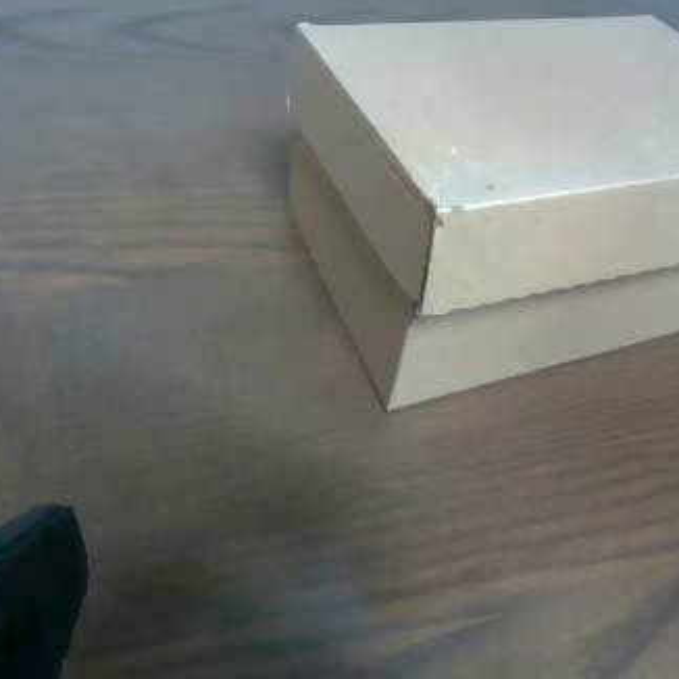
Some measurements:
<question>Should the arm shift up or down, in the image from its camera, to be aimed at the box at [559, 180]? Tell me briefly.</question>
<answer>Shift up.</answer>
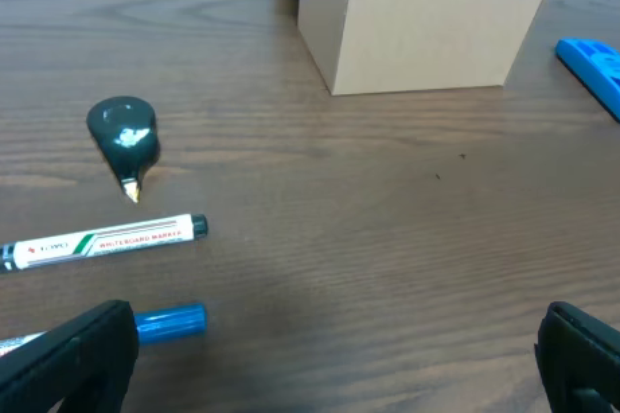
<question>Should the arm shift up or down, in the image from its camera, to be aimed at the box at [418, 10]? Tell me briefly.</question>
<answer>Shift up.</answer>
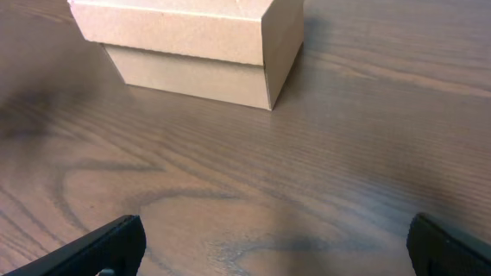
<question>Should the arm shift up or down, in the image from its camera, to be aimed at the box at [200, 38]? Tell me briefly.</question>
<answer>Shift up.</answer>
